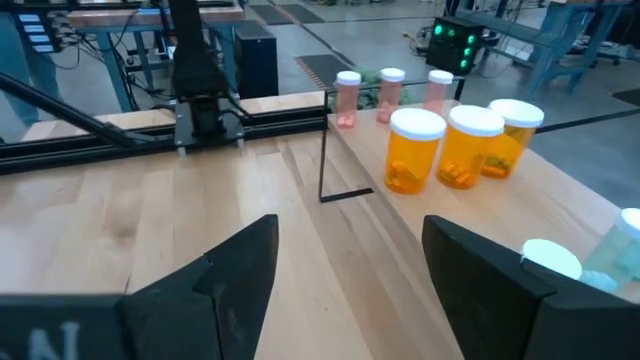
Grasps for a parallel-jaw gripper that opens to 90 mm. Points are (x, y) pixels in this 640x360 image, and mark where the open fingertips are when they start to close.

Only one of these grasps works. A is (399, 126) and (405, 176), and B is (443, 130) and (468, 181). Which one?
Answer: A

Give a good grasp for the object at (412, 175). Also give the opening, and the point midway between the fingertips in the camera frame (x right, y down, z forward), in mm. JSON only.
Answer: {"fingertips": [[381, 141], [446, 158]], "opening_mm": 60, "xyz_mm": [84, -25, 292]}

